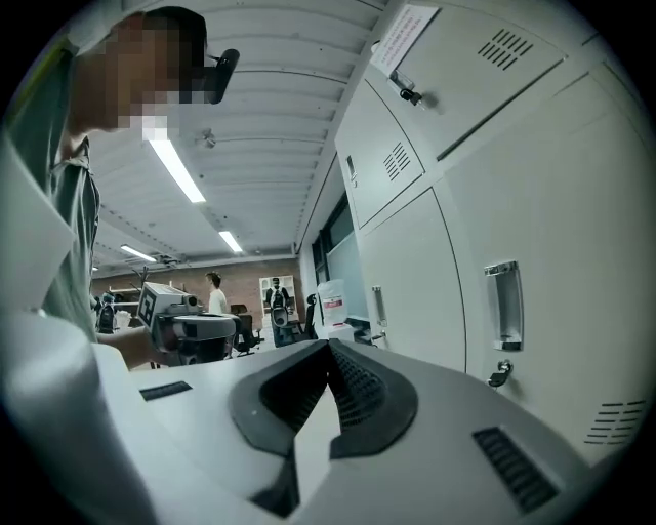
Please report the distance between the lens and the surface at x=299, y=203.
8.8 feet.
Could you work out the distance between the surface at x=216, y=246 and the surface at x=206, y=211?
5.9 feet.
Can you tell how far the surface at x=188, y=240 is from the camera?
9.5 feet.
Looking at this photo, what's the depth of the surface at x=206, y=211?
6.9 feet.
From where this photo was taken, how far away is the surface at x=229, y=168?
5.1 feet.
